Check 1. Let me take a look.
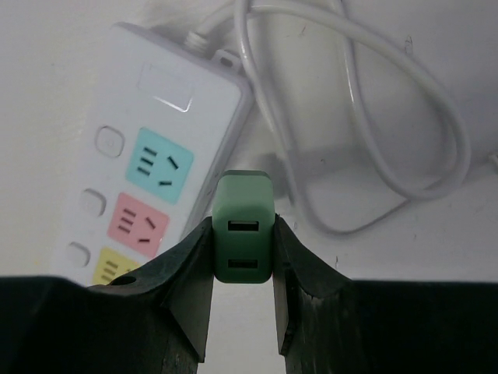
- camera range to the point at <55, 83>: 19.4 centimeters
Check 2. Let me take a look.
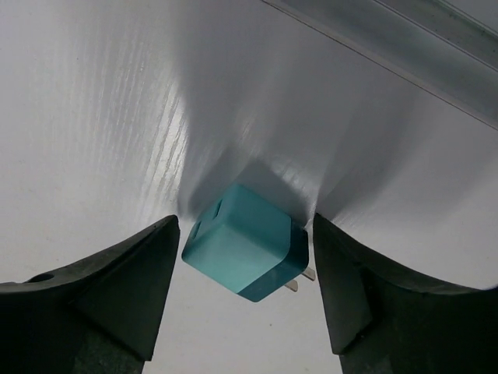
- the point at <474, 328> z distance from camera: 4.2 centimeters
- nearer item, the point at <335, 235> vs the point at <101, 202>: the point at <335, 235>
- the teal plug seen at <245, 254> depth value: 12.8 centimeters
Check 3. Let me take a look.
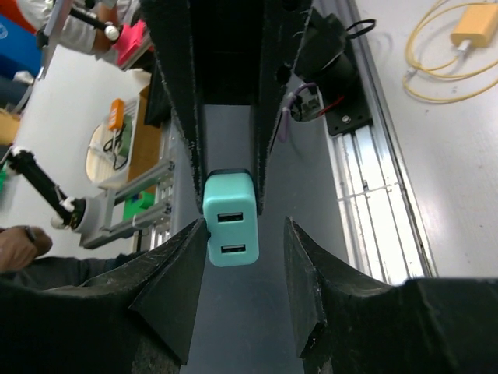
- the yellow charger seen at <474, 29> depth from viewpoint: 38.4 centimeters
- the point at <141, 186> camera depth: 85.3 centimeters
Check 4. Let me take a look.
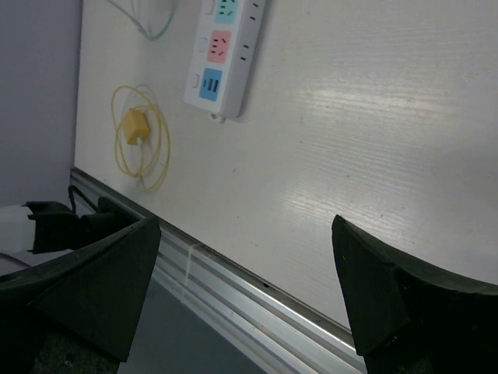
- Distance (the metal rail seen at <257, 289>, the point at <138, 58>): 42.7 centimeters
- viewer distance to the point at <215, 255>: 40.3 centimeters
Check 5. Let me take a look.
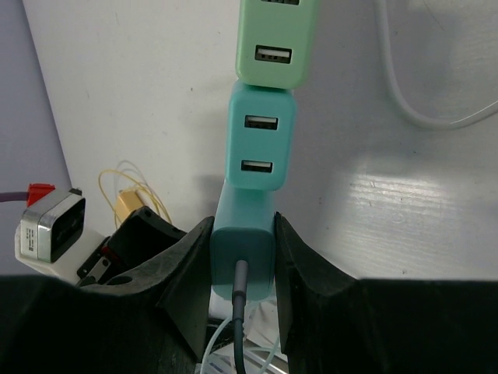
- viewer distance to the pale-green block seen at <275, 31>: 9.1 centimeters
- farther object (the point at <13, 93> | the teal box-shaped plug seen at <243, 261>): the point at <13, 93>
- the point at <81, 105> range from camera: 52.0 centimeters
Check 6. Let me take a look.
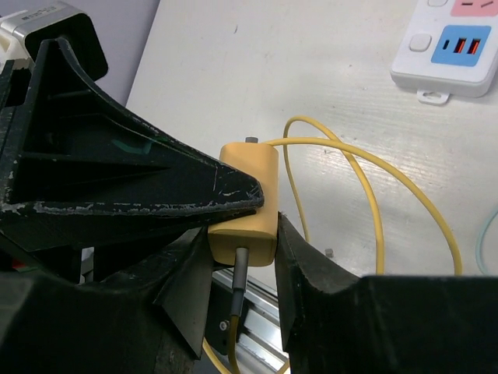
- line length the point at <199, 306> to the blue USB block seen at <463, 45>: 29.0 centimeters
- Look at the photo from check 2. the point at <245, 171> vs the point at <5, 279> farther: the point at <5, 279>
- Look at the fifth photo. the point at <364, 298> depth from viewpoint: 3.3 centimeters
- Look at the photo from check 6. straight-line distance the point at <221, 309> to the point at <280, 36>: 35.2 centimeters
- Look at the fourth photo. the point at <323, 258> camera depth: 29.4 centimeters
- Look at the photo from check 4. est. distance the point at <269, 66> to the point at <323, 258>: 20.9 centimeters
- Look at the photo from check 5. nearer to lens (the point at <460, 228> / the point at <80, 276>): the point at <460, 228>
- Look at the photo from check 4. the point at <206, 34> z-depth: 35.3 centimeters
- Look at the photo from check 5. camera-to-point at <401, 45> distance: 16.9 centimeters
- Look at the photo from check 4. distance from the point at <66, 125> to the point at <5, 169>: 15.7 centimeters
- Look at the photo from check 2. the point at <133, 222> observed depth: 16.1 centimeters
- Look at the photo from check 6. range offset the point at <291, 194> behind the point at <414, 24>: 7.5 centimeters
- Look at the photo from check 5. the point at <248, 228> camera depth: 11.8 centimeters
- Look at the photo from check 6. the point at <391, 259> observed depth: 28.2 centimeters
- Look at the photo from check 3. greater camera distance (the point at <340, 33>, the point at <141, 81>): the point at <141, 81>
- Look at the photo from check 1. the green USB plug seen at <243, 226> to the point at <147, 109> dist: 8.2 centimeters
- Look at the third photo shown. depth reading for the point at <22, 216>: 167.9 centimeters
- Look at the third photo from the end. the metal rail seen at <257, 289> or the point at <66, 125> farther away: the point at <66, 125>
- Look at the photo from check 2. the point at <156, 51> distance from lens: 10.9 centimeters
